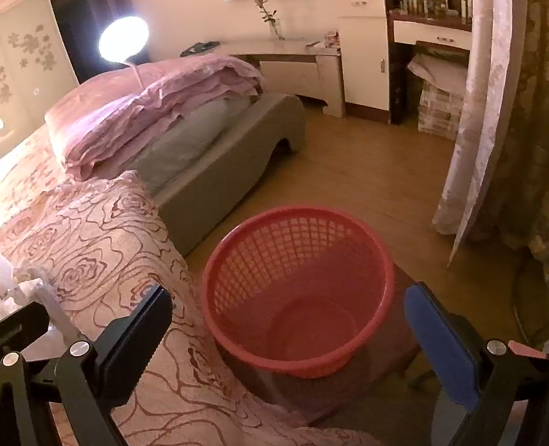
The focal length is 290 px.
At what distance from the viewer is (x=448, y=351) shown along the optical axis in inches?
2.72

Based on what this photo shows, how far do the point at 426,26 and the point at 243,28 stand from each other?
169.2 centimetres

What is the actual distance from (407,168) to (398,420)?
3.576ft

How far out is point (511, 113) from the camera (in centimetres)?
46.4

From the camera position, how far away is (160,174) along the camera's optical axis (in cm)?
98.5

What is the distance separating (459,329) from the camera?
70mm

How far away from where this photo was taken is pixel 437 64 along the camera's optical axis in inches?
45.66

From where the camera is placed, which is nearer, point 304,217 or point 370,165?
point 304,217

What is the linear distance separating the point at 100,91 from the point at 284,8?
4.730 ft

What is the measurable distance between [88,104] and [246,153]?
0.801m

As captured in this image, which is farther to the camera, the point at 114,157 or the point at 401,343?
the point at 114,157

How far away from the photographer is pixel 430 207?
1.014 m

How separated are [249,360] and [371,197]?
1.000 metres

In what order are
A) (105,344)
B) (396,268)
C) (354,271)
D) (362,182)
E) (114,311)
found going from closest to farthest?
(105,344)
(114,311)
(354,271)
(396,268)
(362,182)

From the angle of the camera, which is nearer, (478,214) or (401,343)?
(401,343)

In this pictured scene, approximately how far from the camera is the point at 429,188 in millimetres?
1080

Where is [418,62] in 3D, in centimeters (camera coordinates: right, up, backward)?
(75.8, 84.8, -122.0)

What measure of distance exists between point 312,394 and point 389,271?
0.236 m

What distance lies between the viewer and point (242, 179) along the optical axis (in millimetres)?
1207

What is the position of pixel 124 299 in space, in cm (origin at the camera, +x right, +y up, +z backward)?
(-15.2, -7.8, -25.8)

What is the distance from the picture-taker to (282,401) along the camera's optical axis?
1.213 ft

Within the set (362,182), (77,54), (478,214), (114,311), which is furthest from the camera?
(77,54)

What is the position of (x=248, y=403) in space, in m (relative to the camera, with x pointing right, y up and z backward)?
(-0.031, -0.201, -0.277)
